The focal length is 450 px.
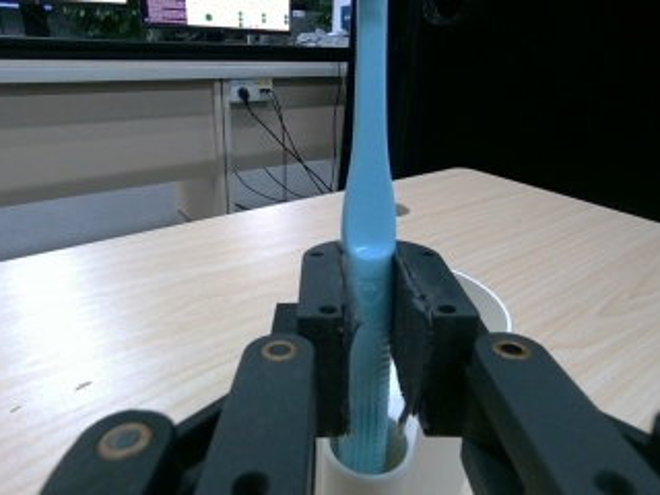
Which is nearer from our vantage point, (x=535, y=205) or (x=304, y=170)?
(x=535, y=205)

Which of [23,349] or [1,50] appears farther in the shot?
[1,50]

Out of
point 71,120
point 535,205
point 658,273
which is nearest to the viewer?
point 658,273

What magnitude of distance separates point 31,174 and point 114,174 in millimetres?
223

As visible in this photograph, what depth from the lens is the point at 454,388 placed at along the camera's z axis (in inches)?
3.00

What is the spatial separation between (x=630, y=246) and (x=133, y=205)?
5.627 feet

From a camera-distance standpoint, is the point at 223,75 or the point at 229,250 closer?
the point at 229,250

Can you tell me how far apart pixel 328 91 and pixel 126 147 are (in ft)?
2.701

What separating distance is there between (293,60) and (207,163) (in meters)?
0.583

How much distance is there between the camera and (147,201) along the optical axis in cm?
181.9

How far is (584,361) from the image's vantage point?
0.293 m

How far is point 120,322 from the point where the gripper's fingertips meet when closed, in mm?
253

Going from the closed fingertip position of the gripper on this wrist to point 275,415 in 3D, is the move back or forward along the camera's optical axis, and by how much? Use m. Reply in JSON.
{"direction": "back", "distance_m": 0.057}

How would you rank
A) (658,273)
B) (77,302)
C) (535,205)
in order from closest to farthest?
(77,302), (658,273), (535,205)

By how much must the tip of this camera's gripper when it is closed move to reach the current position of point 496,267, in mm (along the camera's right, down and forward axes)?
(143, 11, 300)

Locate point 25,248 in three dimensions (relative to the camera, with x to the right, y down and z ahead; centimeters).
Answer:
(-112.1, 0.4, 164.3)

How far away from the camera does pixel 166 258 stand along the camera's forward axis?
398 millimetres

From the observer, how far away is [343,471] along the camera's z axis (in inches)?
3.34

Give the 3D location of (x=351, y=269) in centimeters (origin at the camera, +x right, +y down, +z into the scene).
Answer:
(0.4, 0.5, 9.3)

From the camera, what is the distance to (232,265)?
39.4 cm

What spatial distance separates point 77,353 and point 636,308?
0.414 m

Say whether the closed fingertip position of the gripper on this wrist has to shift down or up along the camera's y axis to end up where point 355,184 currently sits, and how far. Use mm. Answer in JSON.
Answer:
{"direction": "up", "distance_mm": 20}

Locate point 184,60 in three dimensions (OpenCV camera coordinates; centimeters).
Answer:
(-33.0, -42.3, 101.3)

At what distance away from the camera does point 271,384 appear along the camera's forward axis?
6.2 cm

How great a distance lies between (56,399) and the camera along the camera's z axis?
242mm

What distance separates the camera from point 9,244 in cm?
160.6

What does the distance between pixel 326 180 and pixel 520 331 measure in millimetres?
1727
